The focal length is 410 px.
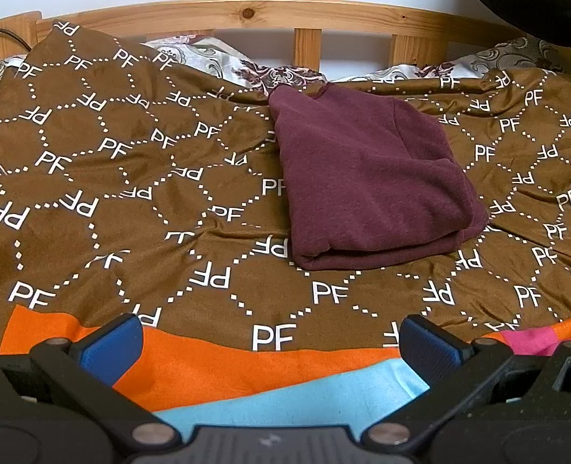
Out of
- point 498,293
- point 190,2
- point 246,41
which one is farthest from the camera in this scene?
point 246,41

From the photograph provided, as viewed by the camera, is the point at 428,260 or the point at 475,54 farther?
the point at 475,54

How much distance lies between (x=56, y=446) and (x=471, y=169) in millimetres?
546

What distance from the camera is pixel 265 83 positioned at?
0.633m

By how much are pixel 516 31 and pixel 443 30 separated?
191 mm

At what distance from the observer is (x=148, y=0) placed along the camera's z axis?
0.616 meters

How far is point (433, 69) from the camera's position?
664 mm

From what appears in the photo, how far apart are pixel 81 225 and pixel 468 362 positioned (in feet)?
1.055

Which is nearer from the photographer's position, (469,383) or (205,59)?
(469,383)

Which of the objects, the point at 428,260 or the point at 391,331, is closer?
the point at 391,331

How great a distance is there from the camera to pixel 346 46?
27.03 inches

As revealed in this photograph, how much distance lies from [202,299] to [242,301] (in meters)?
0.032

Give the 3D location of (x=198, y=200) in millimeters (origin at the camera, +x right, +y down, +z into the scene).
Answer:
(-90, -33, 409)

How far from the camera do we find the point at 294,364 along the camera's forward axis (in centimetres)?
27.2

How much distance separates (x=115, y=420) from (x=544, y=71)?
0.694m

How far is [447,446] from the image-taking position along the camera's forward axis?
5.5 cm

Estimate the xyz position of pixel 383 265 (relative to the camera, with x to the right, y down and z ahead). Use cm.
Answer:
(9.2, 3.1, 36.9)

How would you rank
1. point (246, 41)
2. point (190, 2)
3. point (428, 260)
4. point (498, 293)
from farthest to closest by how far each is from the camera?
1. point (246, 41)
2. point (190, 2)
3. point (428, 260)
4. point (498, 293)

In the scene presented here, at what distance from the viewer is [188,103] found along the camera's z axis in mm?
535

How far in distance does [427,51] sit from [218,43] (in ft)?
1.300

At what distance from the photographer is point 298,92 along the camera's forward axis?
50.0 centimetres

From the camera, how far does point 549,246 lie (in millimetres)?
376

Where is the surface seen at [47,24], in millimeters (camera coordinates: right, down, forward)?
(-419, -365, 553)
